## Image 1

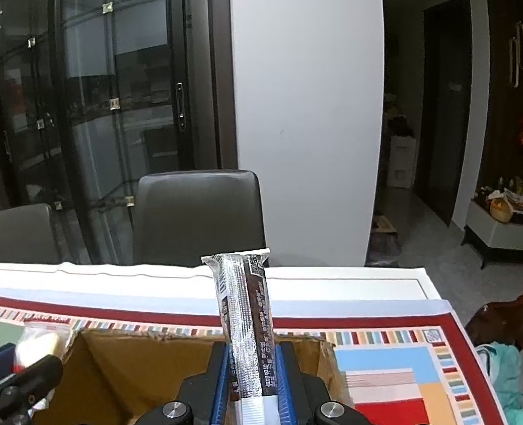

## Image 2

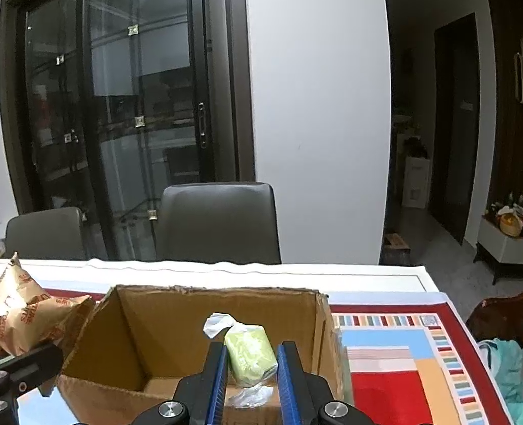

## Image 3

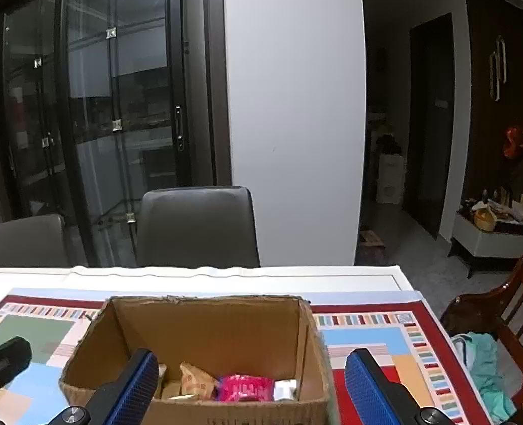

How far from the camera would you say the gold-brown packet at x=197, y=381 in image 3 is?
approximately 0.33 m
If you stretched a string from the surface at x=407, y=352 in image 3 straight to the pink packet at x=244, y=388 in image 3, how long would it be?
approximately 0.27 m
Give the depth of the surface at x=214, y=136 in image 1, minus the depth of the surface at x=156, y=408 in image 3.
1.16 m
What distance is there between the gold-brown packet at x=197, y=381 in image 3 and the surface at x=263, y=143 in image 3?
approximately 1.13 m
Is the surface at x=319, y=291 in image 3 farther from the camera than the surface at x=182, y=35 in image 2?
no
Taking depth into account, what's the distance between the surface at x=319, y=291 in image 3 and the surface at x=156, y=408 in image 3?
approximately 0.45 m
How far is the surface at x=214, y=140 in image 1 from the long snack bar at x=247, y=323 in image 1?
approximately 1.31 m
